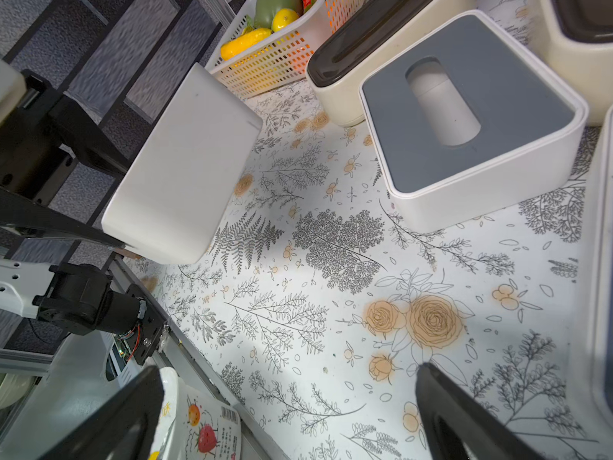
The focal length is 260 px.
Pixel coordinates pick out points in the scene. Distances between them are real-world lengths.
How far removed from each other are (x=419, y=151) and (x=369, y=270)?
0.364 ft

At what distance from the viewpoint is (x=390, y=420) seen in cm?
19.9

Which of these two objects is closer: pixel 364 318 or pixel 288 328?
pixel 364 318

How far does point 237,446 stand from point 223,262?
21.9cm

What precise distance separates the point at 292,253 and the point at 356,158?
0.142 metres

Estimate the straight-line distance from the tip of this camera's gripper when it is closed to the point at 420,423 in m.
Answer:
0.151

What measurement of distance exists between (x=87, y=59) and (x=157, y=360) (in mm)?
658

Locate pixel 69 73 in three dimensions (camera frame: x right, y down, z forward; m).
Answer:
(-0.543, -0.334, 0.548)

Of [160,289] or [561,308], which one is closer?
[561,308]

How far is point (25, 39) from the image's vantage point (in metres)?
0.490

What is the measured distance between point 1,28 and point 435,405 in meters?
0.859

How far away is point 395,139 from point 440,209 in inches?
2.77

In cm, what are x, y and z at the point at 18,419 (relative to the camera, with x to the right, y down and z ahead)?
(-69.8, 42.6, 56.1)

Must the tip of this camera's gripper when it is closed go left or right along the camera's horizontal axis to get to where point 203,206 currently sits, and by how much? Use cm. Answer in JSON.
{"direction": "left", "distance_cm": 5.8}

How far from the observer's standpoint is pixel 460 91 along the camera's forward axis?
0.229 metres

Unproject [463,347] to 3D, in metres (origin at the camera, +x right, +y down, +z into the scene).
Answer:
(0.114, 0.080, 0.198)

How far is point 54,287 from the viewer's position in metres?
0.337

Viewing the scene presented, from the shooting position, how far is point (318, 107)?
0.442 meters

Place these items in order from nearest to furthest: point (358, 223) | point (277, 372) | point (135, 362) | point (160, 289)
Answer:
point (277, 372), point (358, 223), point (135, 362), point (160, 289)

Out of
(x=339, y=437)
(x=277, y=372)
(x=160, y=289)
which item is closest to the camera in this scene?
(x=339, y=437)

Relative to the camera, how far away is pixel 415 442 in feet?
0.611

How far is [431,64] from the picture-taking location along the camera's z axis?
0.280 meters

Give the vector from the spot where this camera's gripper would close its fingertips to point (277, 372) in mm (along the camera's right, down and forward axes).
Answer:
(-24, 87, 170)

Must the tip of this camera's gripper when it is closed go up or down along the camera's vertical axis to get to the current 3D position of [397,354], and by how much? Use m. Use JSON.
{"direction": "down", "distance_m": 0.044}

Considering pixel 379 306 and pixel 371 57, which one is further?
pixel 371 57

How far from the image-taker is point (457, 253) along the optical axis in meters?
0.228

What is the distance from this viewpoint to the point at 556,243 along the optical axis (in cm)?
19.9
